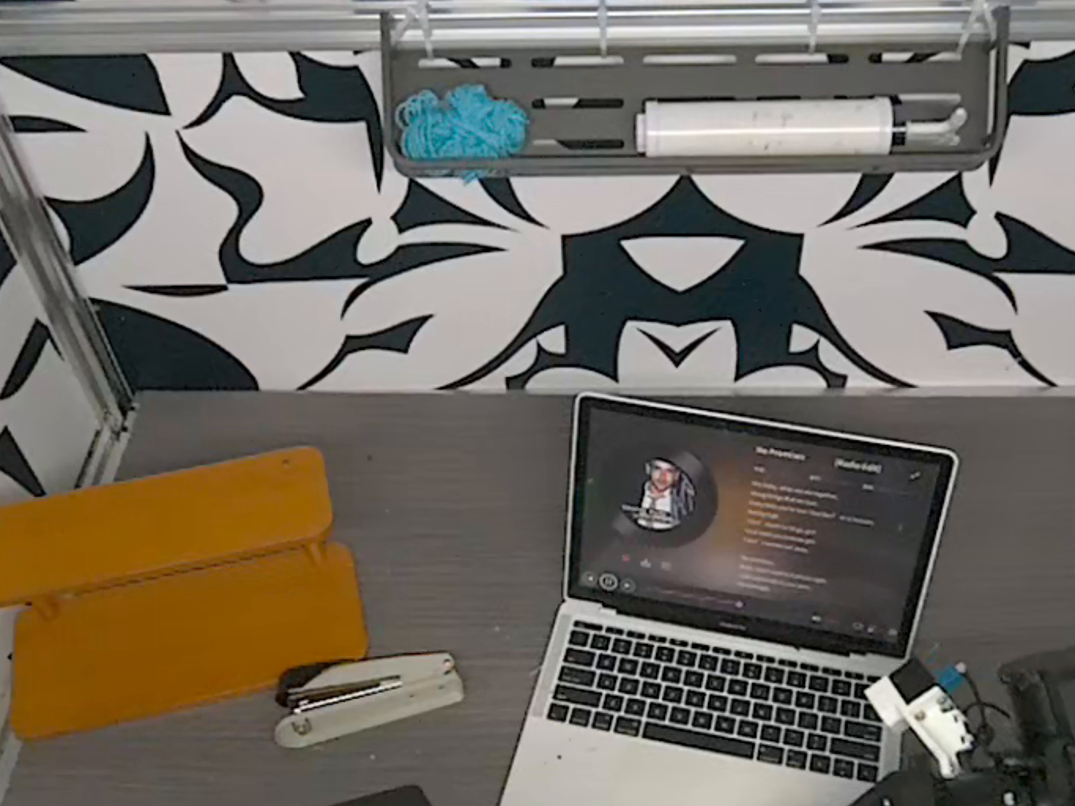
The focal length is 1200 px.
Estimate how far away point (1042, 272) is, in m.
1.157
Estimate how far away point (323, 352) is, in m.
1.218
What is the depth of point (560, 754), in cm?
96.2
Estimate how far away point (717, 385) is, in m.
1.240
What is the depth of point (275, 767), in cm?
96.0
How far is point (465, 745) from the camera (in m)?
0.978
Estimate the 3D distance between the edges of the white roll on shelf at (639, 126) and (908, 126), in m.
0.205
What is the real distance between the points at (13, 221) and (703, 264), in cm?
62.6
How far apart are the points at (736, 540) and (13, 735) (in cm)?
63.7
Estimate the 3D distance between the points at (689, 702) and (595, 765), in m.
0.097
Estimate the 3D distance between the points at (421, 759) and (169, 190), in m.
0.556
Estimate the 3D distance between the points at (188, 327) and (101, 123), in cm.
22.3
